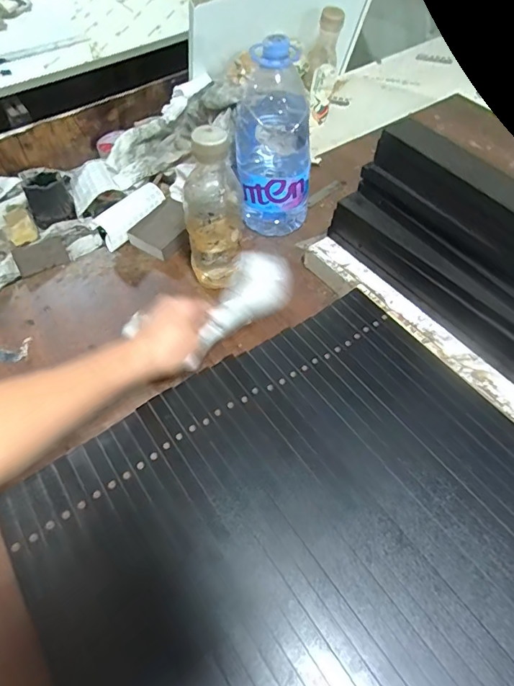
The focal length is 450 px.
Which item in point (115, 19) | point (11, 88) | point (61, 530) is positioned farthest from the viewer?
point (115, 19)

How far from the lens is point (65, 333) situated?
594mm

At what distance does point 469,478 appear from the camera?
42.7cm

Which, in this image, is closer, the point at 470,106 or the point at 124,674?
the point at 124,674

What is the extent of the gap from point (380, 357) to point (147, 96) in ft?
2.074

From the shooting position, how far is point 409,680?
335mm

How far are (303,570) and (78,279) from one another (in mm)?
486

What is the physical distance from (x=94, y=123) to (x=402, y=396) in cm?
68.9

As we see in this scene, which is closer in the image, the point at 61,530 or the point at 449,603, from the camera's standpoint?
the point at 449,603

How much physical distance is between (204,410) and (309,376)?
121mm

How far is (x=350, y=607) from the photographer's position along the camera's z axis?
363 mm

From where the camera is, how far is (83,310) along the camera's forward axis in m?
0.609

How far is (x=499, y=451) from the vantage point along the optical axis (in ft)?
1.441

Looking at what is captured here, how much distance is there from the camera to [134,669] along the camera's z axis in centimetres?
35.7

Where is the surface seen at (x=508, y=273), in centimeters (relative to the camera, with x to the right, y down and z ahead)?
(26.6, -7.3, 47.1)

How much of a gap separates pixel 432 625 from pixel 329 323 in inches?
12.13

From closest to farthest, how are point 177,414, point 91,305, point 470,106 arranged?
point 177,414 < point 91,305 < point 470,106

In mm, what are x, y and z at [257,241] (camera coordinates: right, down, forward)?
(1, -156, 686)

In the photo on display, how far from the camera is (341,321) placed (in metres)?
0.529

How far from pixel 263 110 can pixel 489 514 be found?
0.530 m

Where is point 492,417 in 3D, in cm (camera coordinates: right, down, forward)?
(24.4, 7.7, 46.3)

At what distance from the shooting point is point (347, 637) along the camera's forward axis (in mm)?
352

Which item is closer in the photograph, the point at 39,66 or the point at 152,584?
the point at 152,584
